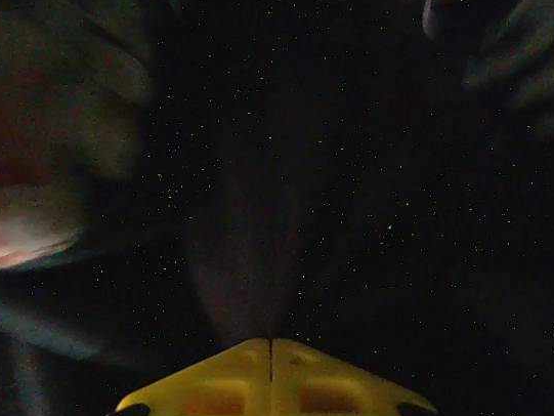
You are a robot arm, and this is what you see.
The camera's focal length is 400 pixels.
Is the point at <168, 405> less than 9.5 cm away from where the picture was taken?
yep
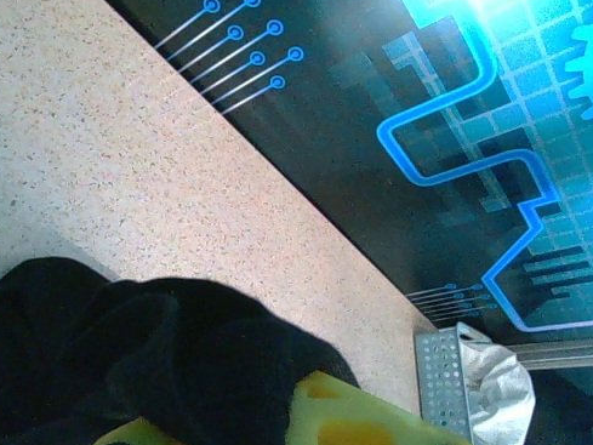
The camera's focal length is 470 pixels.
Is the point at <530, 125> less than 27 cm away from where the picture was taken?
nope
